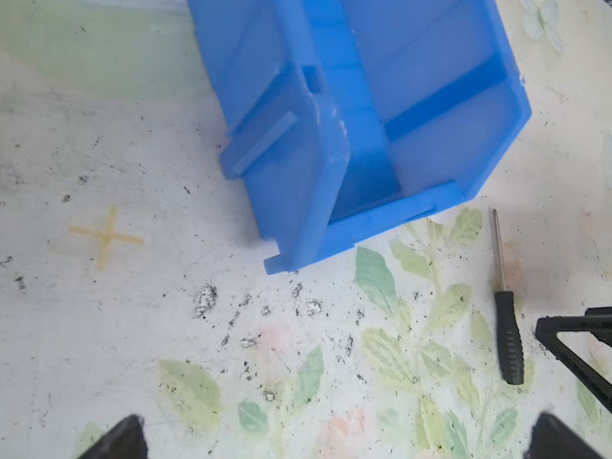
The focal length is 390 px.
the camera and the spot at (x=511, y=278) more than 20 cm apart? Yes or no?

yes

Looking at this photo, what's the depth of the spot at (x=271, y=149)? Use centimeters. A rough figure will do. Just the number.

19

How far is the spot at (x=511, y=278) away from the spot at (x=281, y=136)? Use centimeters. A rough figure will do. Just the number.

29

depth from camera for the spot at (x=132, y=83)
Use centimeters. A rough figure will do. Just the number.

23

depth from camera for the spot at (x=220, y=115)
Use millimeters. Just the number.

252

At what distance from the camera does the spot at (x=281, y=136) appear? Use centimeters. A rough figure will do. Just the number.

17

